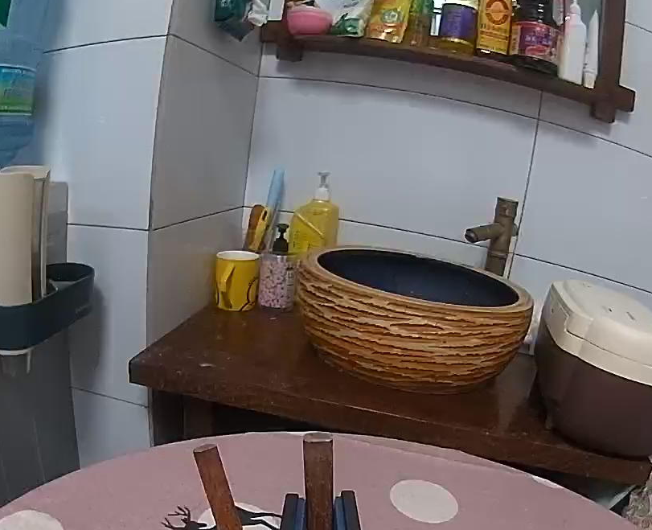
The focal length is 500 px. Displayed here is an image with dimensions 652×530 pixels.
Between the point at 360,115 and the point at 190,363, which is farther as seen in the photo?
the point at 360,115

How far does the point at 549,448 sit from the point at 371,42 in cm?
76.7

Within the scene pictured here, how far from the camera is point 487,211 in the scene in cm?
99.1

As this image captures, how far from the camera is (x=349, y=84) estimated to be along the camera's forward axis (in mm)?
998

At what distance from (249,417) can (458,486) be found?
0.347 metres

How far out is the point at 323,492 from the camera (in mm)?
108

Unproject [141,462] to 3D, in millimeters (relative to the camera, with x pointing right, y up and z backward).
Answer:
(-187, -191, -440)

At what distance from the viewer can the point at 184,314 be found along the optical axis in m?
0.855

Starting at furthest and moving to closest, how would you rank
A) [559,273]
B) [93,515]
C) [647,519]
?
[559,273]
[647,519]
[93,515]

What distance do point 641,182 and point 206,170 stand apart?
889 millimetres

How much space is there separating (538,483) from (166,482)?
16.18 inches

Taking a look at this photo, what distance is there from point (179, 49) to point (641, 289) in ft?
3.360

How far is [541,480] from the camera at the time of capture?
1.618ft

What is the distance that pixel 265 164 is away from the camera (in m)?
1.057

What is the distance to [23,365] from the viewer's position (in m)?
0.573

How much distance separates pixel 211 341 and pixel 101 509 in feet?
1.376

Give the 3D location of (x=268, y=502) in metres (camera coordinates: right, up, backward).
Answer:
(-0.053, -0.215, -0.411)

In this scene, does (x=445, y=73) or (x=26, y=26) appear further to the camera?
(x=445, y=73)

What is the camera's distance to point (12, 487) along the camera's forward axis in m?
0.613

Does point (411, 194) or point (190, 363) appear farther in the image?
point (411, 194)

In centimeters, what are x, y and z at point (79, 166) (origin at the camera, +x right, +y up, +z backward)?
(-38.0, 17.2, -70.1)

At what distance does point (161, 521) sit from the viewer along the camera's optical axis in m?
0.364

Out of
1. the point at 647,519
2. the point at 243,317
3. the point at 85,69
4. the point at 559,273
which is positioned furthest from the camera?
the point at 559,273
